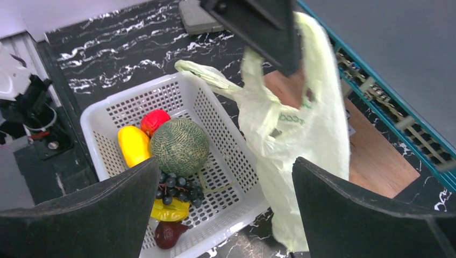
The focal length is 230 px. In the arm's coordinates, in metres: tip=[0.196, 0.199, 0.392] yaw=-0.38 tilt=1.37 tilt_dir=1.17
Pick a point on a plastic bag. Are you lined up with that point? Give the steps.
Plastic bag: at (293, 139)
Where the gripper would land if lowered vertically: (209, 226)
Error right in the picture ≈ 0.066 m
Error up in the picture ≈ 0.039 m
Picture right, in the arm's axes = (cos(yaw), sin(yaw)) = (cos(-0.38), sin(-0.38)) = (0.929, -0.371)
Picture up, in the arm's axes = (-sin(yaw), cos(yaw)) = (0.371, 0.929)
Move = error right × picture right + error up × picture up = 0.066 × (0.929, -0.371) + 0.039 × (0.371, 0.929) = (0.076, 0.012) m
Goal = tip + move = (0.196, 0.199) + (0.076, 0.012) = (0.272, 0.211) m
Distance to move = √(0.076² + 0.012²) = 0.077 m
Lined up (within 0.02 m)? 0.077 ≥ 0.02, so no
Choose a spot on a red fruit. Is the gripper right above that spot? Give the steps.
Red fruit: at (170, 229)
Where the gripper would land if lowered vertically: (209, 226)
Error right in the picture ≈ -0.072 m
Error up in the picture ≈ -0.007 m
Picture right, in the arm's axes = (cos(yaw), sin(yaw)) = (cos(-0.38), sin(-0.38)) = (0.929, -0.371)
Picture up, in the arm's axes = (-sin(yaw), cos(yaw)) = (0.371, 0.929)
Move = error right × picture right + error up × picture up = -0.072 × (0.929, -0.371) + (-0.007) × (0.371, 0.929) = (-0.069, 0.020) m
Goal = tip + move = (0.196, 0.199) + (-0.069, 0.020) = (0.127, 0.219) m
Distance to move = √((-0.069)² + 0.020²) = 0.072 m
Lined up (within 0.02 m)? 0.072 ≥ 0.02, so no
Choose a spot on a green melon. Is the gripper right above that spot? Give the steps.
Green melon: at (179, 142)
Where the gripper would land if lowered vertically: (209, 226)
Error right in the picture ≈ -0.060 m
Error up in the picture ≈ 0.134 m
Picture right, in the arm's axes = (cos(yaw), sin(yaw)) = (cos(-0.38), sin(-0.38)) = (0.929, -0.371)
Picture up, in the arm's axes = (-sin(yaw), cos(yaw)) = (0.371, 0.929)
Move = error right × picture right + error up × picture up = -0.060 × (0.929, -0.371) + 0.134 × (0.371, 0.929) = (-0.006, 0.147) m
Goal = tip + move = (0.196, 0.199) + (-0.006, 0.147) = (0.190, 0.346) m
Distance to move = √((-0.006)² + 0.147²) = 0.147 m
Lined up (within 0.02 m)? 0.147 ≥ 0.02, so no
